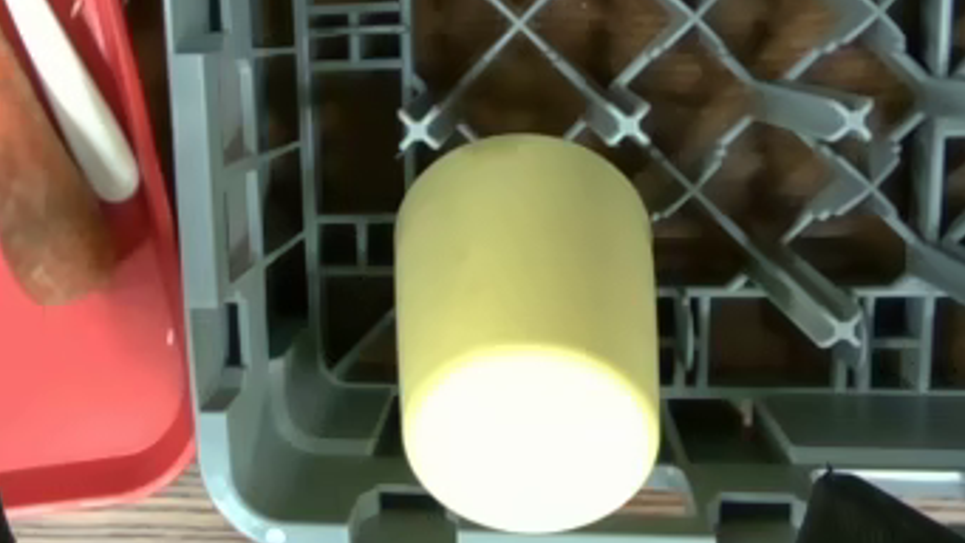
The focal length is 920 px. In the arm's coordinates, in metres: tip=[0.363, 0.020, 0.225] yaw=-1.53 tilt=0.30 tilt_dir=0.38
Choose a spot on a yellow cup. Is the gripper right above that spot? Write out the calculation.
Yellow cup: at (527, 264)
Spot straight below the gripper: (451, 256)
Gap right in the picture ~ 0.017 m
Gap up in the picture ~ -0.001 m
Picture right, in the arm's axes = (cos(yaw), sin(yaw)) = (cos(-1.53), sin(-1.53)) = (0.041, -0.999)
Picture up, in the arm's axes = (-sin(yaw), cos(yaw)) = (0.999, 0.041)
Move = gap right * picture right + gap up * picture up = 0.017 * (0.041, -0.999) + (-0.001) * (0.999, 0.041) = (0.000, -0.017) m
Goal = tip + move = (0.363, 0.020) + (0.000, -0.017) = (0.363, 0.003) m
Distance to move = sqrt(0.000**2 + (-0.017)**2) = 0.017 m
Lined up (within 0.02 m)? 0.017 < 0.02, so yes
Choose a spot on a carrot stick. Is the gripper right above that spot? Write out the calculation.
Carrot stick: at (43, 205)
Spot straight below the gripper: (451, 256)
Gap right in the picture ~ -0.141 m
Gap up in the picture ~ -0.006 m (measured in the arm's xy plane; from this camera angle, the point appears above the landing spot)
Picture right, in the arm's axes = (cos(yaw), sin(yaw)) = (cos(-1.53), sin(-1.53)) = (0.041, -0.999)
Picture up, in the arm's axes = (-sin(yaw), cos(yaw)) = (0.999, 0.041)
Move = gap right * picture right + gap up * picture up = -0.141 * (0.041, -0.999) + (-0.006) * (0.999, 0.041) = (-0.012, 0.141) m
Goal = tip + move = (0.363, 0.020) + (-0.012, 0.141) = (0.351, 0.161) m
Distance to move = sqrt((-0.012)**2 + 0.141**2) = 0.142 m
Lined up (within 0.02 m)? 0.142 >= 0.02, so no
